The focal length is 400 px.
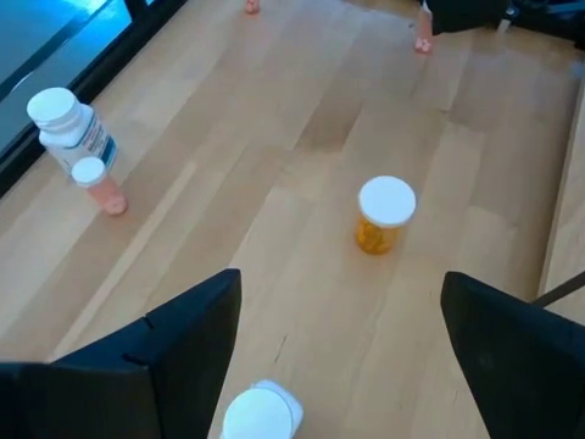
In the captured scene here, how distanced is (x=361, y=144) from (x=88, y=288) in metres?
0.30

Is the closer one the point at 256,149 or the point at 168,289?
the point at 168,289

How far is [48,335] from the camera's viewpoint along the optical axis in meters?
0.33

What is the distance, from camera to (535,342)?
0.07m

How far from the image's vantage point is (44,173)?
1.352 ft

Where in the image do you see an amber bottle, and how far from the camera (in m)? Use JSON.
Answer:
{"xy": [383, 216], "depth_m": 0.304}

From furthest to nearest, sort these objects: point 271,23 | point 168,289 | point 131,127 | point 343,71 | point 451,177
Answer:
point 271,23 → point 343,71 → point 131,127 → point 451,177 → point 168,289

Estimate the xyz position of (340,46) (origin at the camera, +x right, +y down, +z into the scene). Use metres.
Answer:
(0.062, -0.220, 0.501)

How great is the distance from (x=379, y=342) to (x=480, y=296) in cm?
25.4

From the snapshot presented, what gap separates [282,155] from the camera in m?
0.42

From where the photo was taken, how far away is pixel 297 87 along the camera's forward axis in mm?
468

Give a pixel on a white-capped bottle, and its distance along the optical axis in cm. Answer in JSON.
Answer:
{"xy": [263, 412], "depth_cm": 22.5}

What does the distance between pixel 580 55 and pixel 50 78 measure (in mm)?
1917

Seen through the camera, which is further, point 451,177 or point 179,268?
point 451,177

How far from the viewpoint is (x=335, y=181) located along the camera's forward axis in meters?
0.40

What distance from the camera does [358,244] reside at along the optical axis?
36.2 centimetres

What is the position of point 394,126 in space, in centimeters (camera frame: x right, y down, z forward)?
(11.4, -10.4, 43.6)

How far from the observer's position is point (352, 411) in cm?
29.8

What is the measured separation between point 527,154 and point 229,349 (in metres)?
0.43
